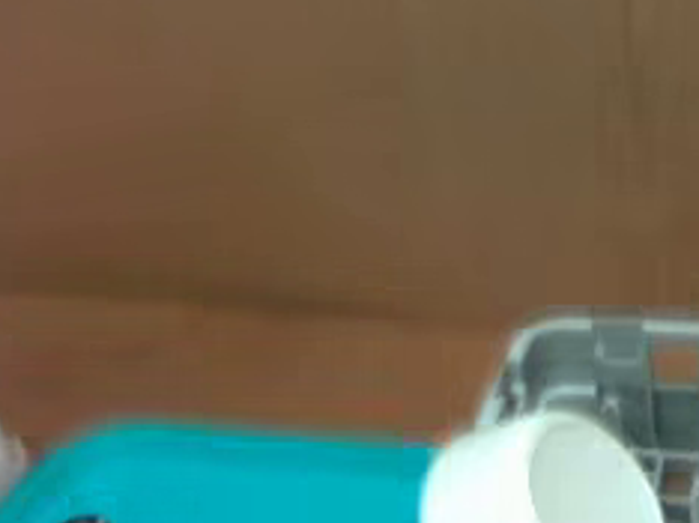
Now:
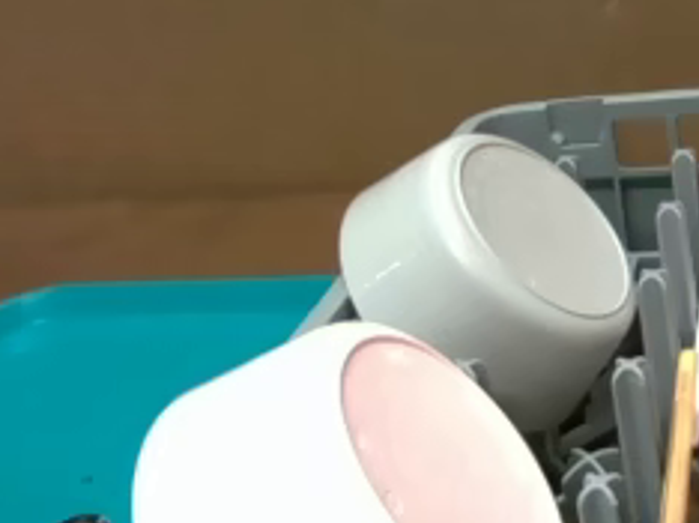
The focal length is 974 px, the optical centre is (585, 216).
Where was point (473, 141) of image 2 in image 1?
[542, 426]
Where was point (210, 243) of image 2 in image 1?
[264, 369]
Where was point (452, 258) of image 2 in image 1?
out of view
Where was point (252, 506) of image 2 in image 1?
out of view
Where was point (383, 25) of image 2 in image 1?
[434, 183]
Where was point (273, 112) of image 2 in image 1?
[325, 243]
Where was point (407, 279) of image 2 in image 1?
out of view
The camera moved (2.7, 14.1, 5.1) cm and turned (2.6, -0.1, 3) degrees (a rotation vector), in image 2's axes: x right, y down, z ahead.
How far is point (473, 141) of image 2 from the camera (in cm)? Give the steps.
In image 1: (542, 426)
Lens distortion: small
With the camera's turn undone = (542, 426) rotated by (-2.6, 0.1, -3) degrees = (556, 475)
Parallax in y = 475 - 141 = 334 px
Pixels from centre = 475 - 216 = 259 px
Depth = (focal length · move down - pixels from centre · move ahead) / parallax = (974 · 14.1 - 259 · 5.1) / 334 = (13733.4 - 1320.9) / 334 = 12412.5 / 334 = 37.2 cm
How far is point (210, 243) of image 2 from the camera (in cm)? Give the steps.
In image 1: (264, 369)
Lens distortion: small
With the camera's turn undone = (264, 369) rotated by (-2.6, 0.1, -3) degrees = (273, 431)
Parallax in y = 431 - 243 = 188 px
Pixels from centre = 431 - 216 = 215 px
Depth = (focal length · move down - pixels from centre · move ahead) / parallax = (974 · 14.1 - 215 · 5.1) / 188 = (13733.4 - 1096.5) / 188 = 12636.9 / 188 = 67.2 cm
